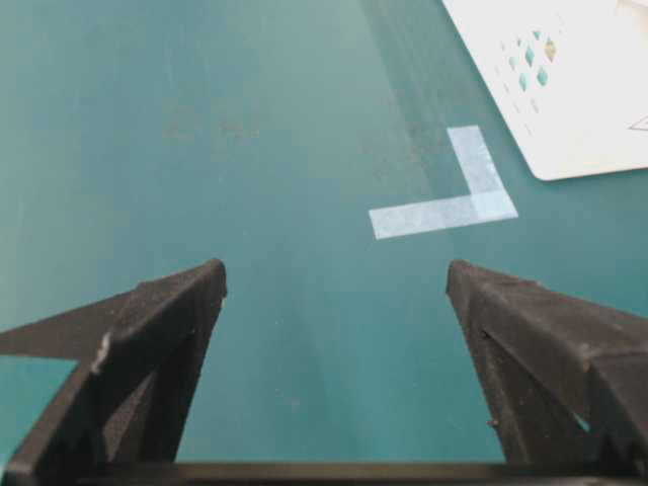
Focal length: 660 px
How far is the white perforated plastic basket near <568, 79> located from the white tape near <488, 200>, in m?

0.071 m

